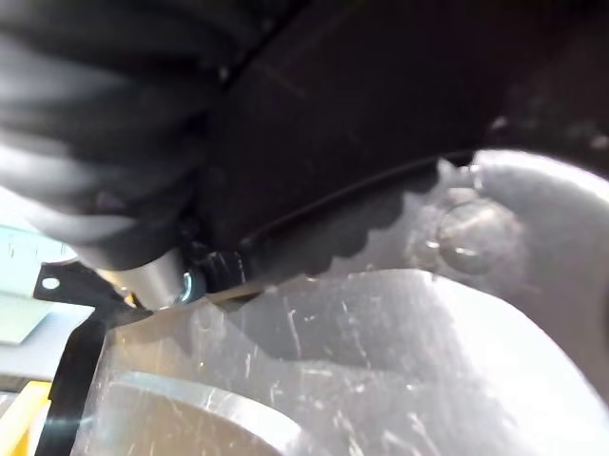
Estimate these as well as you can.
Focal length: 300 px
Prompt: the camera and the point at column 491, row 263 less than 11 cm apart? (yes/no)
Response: Yes

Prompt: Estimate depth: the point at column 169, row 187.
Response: 7.5 cm

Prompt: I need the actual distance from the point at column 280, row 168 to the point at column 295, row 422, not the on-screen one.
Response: 6.6 cm

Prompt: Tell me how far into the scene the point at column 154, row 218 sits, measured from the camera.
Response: 8.0 cm

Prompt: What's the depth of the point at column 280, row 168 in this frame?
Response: 7.9 cm

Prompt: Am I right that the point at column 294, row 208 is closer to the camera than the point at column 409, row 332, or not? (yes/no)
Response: No

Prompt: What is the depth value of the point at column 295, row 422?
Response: 7.8 cm

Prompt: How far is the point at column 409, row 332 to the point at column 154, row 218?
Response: 6.9 cm

